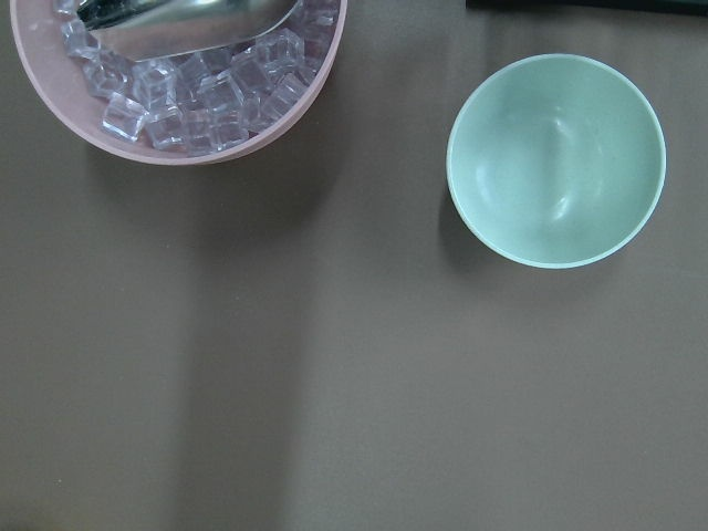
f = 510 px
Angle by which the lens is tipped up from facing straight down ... 3°
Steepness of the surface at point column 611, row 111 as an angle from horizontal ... 66°
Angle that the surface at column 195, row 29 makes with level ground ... 45°
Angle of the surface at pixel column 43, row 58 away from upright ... 23°
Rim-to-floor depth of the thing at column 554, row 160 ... 0.049 metres
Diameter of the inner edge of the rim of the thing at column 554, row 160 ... 0.129 metres
